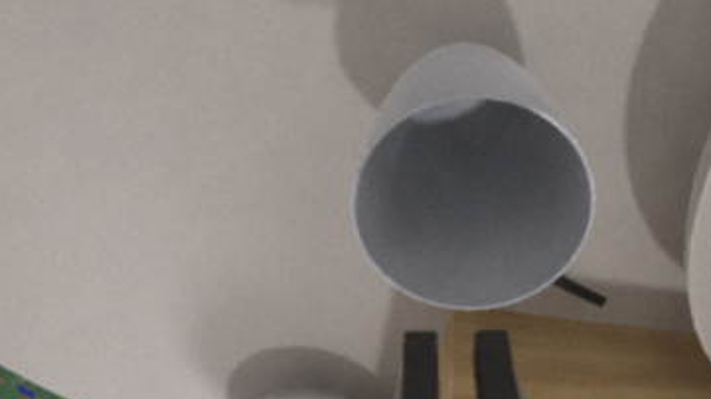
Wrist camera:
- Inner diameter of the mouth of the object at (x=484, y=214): 7.2cm
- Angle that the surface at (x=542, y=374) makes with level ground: 90°
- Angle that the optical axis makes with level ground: 61°
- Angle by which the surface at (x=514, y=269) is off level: 89°
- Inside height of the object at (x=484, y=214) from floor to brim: 10.1cm
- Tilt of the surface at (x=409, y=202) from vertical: 6°
